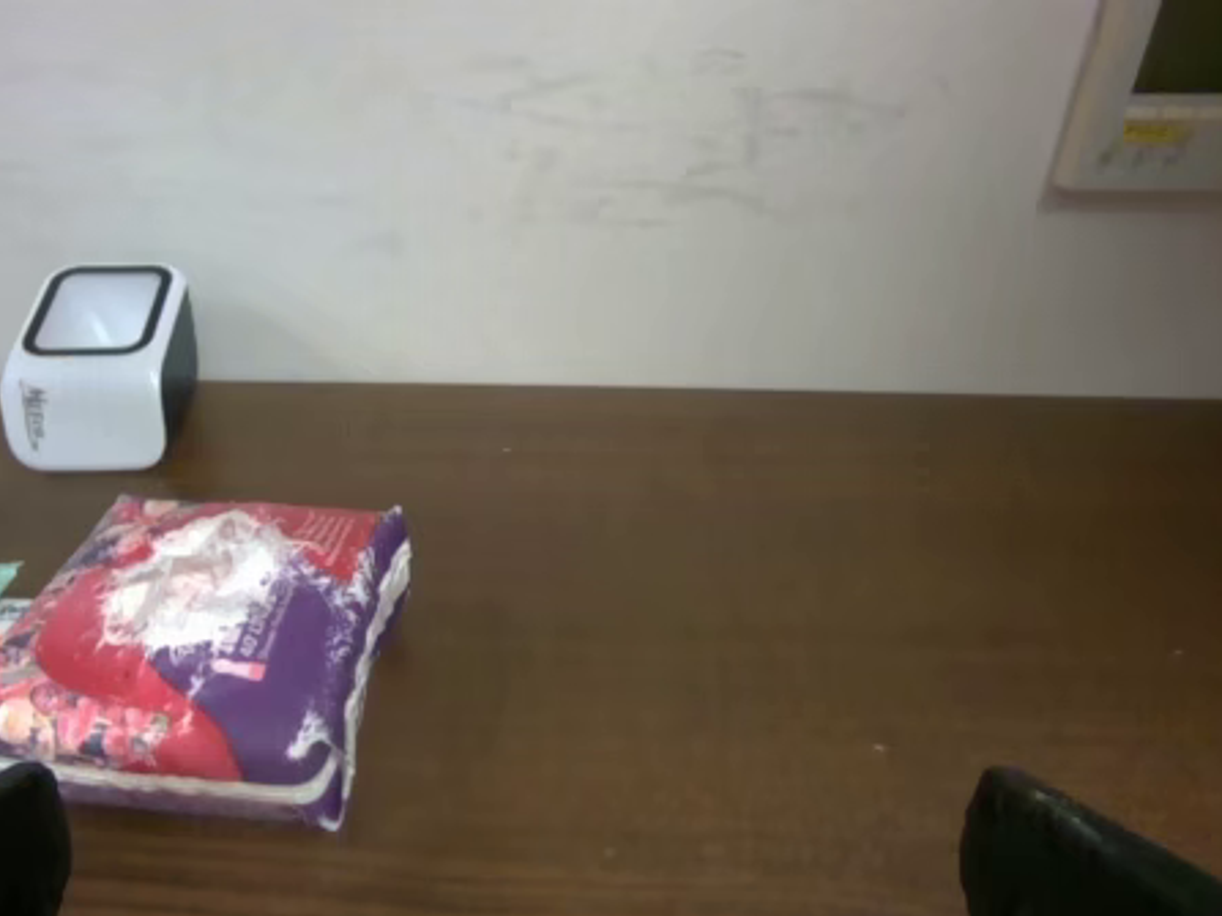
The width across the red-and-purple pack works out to 0.12 metres.
